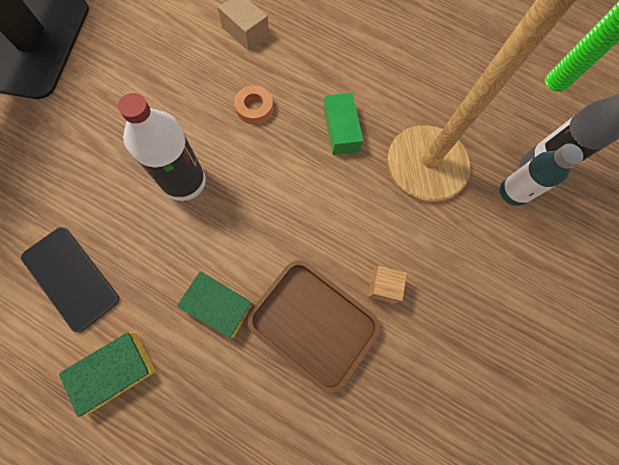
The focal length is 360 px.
Input: Say the depth of the phone at 70,279. Measure in inches. Answer in JSON.
Output: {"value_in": 20.2}
Input: what depth is the surface at 363,218 at
Measure in inches. Answer in JSON.
Output: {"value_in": 22.4}
Input: How far apart are the block at 342,123 and the sponge at 215,305 in real space, point to point? Measure in inches. Answer in JSON.
Output: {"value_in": 13.5}
Input: How much distance separates the camera from the block at 342,123? Measure in inches. Answer in JSON.
Output: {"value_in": 22.7}
Input: which one is more distant the surface at 355,199 or the sponge at 215,305
Answer in JSON.
Output: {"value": "surface at 355,199"}
Input: Roughly how far is the phone at 70,279 from the bottle at 540,174 in the actual scene? Measure in inches. Answer in JSON.
Output: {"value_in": 27.0}
